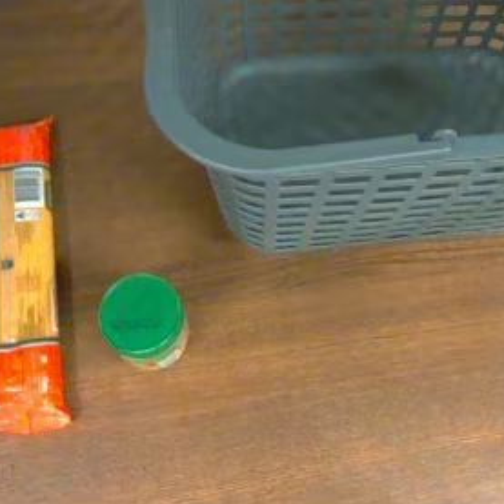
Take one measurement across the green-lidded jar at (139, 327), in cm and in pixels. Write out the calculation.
Real span ~ 6.4 cm
Opposite edges: (116, 351), (175, 291)
Span in pixels = sqrt((175 - 116)**2 + (351 - 291)**2) = 84 px
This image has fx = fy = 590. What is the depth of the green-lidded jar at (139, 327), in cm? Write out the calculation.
Depth = focal length * real span / span in pixels = 590 * 6.4 / 84 = 45.0 cm
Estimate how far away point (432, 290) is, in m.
0.597
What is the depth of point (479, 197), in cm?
46.6
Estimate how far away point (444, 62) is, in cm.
69.1
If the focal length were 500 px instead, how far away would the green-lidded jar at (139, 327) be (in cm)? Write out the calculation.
Depth = focal length * real span / span in pixels = 500 * 6.4 / 84 = 38.1 cm
